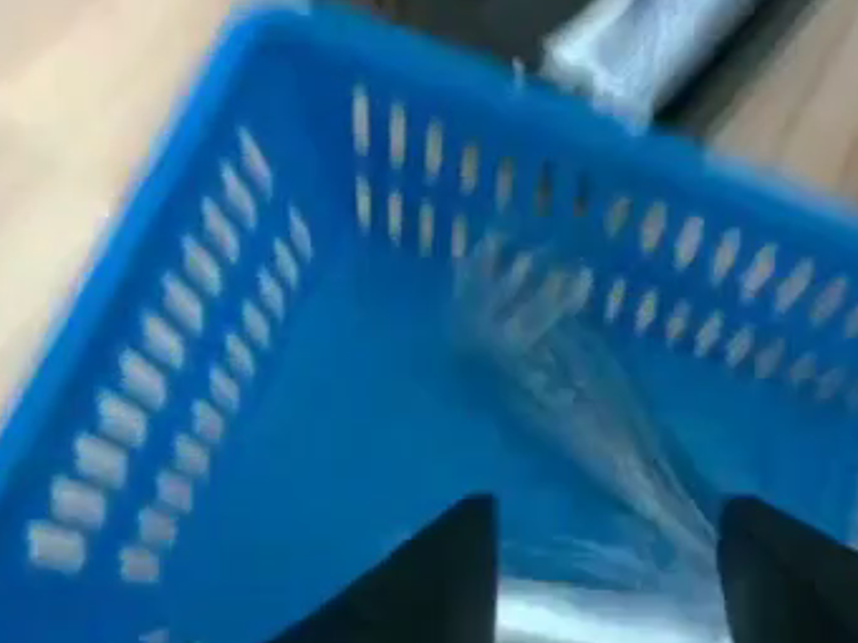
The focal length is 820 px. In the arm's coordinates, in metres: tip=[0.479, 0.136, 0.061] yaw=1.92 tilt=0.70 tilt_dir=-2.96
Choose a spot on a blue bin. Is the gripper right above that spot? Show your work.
Blue bin: pixel (180, 442)
Where the gripper would land: (554, 584)
Gap right in the picture ≈ -0.069 m
Gap up in the picture ≈ 0.023 m
Picture right, in the arm's axes = (cos(yaw), sin(yaw)) = (cos(1.92), sin(1.92)) = (-0.342, 0.940)
Picture up, in the arm's axes = (-sin(yaw), cos(yaw)) = (-0.940, -0.342)
Move = gap right · picture right + gap up · picture up = -0.069 · (-0.342, 0.940) + 0.023 · (-0.940, -0.342) = (0.002, -0.073) m
New position = tip + move = (0.479, 0.136) + (0.002, -0.073) = (0.481, 0.063) m
Distance to move = √(0.002² + (-0.073)²) = 0.073 m
Lined up (within 0.02 m)? 0.073 ≥ 0.02, so no
